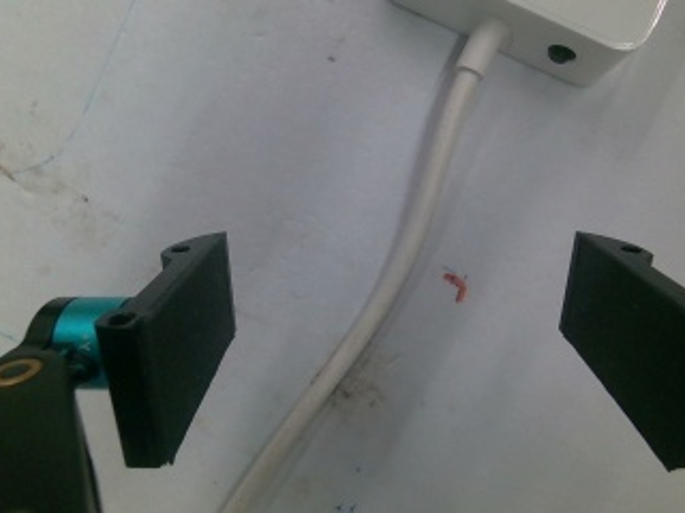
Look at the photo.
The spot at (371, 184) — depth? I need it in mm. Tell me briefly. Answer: Looking through the camera, the spot at (371, 184) is about 167 millimetres away.
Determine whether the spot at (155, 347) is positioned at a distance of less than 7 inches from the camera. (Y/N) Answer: Y
